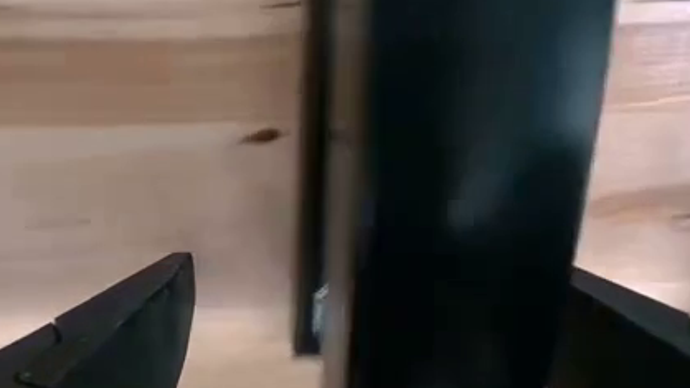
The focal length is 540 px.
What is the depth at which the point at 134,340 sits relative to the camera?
7.6 cm

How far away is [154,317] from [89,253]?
3.5 centimetres

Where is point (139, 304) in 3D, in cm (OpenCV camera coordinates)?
(-3.1, 1.7, 7.8)

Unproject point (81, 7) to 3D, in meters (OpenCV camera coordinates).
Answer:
(-0.045, -0.032, 0.086)

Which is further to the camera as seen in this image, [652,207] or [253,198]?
[652,207]

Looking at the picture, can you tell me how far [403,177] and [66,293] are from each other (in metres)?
0.09

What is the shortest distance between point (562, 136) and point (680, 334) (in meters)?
0.03

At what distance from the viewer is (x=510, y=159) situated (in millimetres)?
62

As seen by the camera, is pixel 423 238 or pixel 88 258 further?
pixel 88 258

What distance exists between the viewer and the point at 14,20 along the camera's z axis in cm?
8.5

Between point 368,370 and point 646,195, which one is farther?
point 646,195

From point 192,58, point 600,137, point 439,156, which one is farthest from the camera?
point 600,137

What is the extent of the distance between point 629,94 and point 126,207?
0.349 feet

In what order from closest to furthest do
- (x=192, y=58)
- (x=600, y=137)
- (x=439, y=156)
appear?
(x=439, y=156) < (x=192, y=58) < (x=600, y=137)

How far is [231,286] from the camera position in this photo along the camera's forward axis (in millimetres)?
118

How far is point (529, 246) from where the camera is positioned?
67mm

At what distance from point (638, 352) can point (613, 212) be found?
5.9 centimetres

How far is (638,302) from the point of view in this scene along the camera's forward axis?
8.4 centimetres

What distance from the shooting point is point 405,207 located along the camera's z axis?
0.06 meters

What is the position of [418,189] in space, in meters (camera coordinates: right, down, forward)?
(0.008, -0.001, 0.062)

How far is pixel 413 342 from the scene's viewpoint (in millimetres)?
70

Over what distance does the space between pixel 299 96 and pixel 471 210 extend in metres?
0.05

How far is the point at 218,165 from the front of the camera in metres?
0.10
